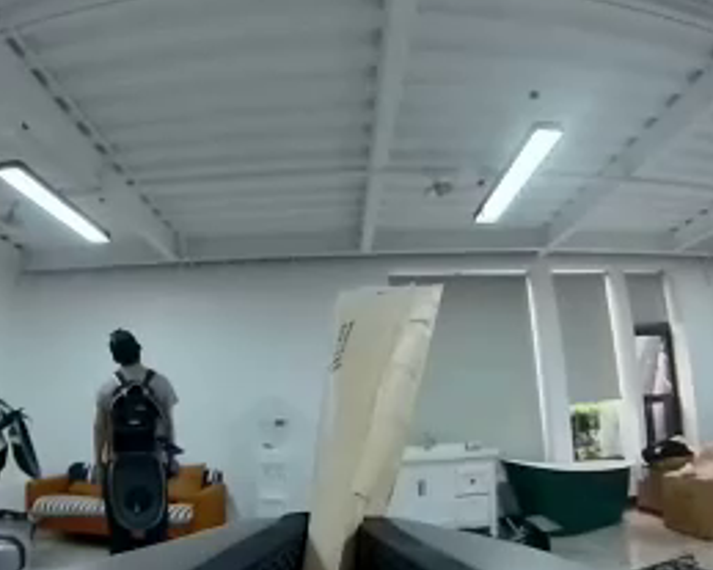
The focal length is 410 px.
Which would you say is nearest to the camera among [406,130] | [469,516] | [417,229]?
[406,130]

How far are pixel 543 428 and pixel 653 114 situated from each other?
2.95 meters

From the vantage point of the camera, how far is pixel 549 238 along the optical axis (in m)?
4.00

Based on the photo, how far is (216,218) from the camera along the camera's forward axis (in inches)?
142.48

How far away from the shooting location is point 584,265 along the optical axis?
14.124 feet

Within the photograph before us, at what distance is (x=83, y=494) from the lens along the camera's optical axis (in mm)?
3061

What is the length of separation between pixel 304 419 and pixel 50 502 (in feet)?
7.89

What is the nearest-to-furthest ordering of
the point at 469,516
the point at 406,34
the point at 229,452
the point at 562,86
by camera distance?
the point at 406,34
the point at 562,86
the point at 469,516
the point at 229,452

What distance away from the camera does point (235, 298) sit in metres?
3.97

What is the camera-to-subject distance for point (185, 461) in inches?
136.85

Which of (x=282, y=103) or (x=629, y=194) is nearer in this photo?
(x=282, y=103)

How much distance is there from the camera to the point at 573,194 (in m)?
3.42

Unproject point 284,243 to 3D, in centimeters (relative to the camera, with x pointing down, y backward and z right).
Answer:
(-40.3, -397.8, -68.9)

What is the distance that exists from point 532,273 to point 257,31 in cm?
355.1

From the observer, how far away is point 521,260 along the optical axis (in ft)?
14.11

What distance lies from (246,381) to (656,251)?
14.918 feet

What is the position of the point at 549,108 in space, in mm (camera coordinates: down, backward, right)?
(-1100, -2390, 1196)

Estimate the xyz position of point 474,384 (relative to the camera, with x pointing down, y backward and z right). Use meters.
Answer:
(0.961, -3.935, 1.165)

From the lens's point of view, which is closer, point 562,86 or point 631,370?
point 562,86

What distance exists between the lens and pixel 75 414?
3515 mm

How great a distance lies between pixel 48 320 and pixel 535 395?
5.13 meters

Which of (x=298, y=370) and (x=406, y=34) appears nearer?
(x=406, y=34)

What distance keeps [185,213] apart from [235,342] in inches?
50.87
